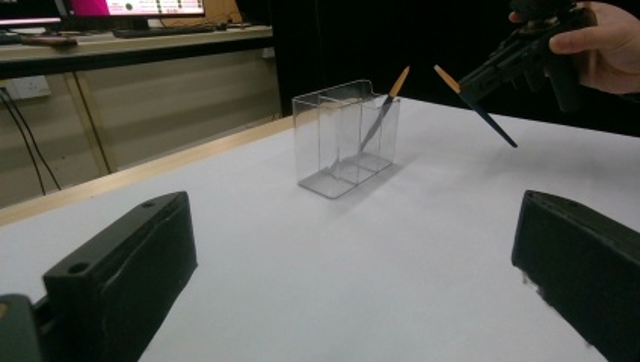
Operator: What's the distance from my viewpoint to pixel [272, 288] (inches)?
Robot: 10 in
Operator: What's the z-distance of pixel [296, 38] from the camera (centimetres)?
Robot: 147 cm
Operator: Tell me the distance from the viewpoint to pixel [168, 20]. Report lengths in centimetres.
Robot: 179 cm
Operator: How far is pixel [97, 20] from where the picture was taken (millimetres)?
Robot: 1541 mm
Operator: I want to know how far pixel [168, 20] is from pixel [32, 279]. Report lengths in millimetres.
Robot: 1921 mm
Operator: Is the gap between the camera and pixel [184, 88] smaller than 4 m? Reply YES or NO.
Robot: YES
